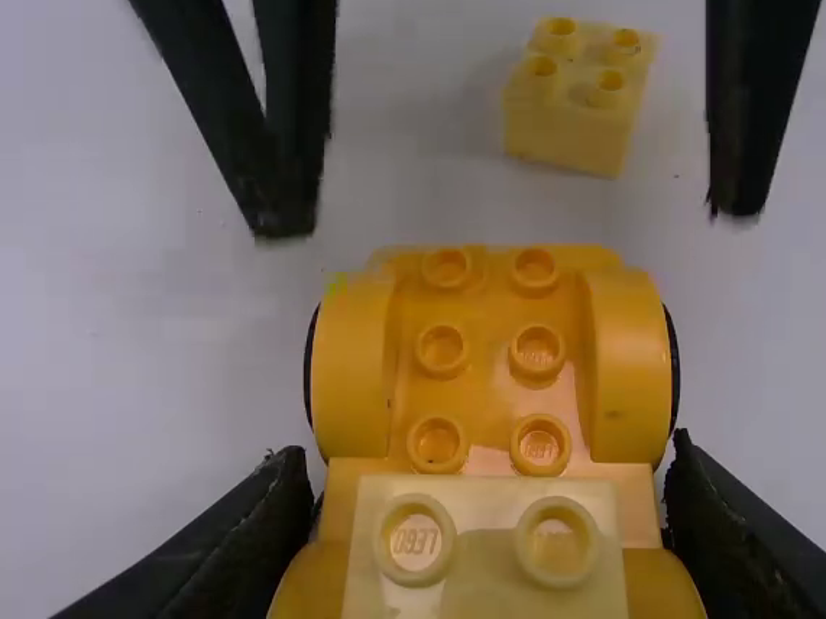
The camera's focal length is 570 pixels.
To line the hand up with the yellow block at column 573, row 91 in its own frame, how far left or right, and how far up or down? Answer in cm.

Right: 2.3 cm, up: 5.3 cm.

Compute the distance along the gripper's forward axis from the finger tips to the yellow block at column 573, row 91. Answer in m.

0.071 m.

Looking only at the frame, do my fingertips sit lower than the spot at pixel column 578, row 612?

No.

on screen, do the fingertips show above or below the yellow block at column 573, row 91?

Below.

